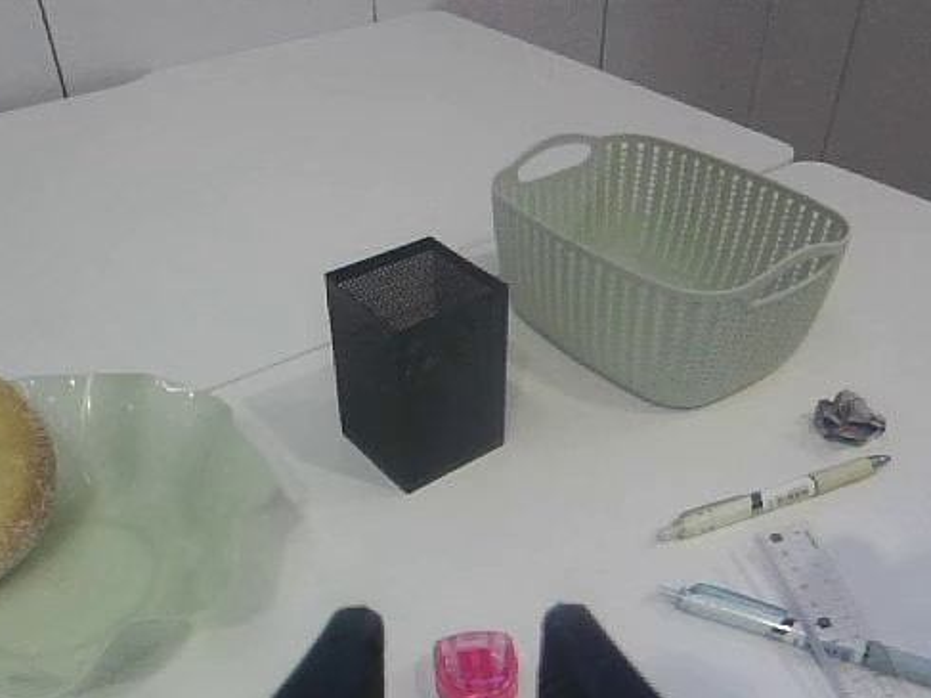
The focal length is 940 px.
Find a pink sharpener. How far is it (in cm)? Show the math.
Pixel: (476, 676)
Edge pixels: (434, 678), (517, 678)
Size in pixels = 517 - 434 = 83 px
True size ≈ 3.6 cm
Depth = focal length * true size / size in pixels = 940 * 3.6 / 83 = 40.8 cm
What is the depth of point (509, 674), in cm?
41.0
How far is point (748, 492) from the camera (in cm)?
52.0
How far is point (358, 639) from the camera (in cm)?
10.6
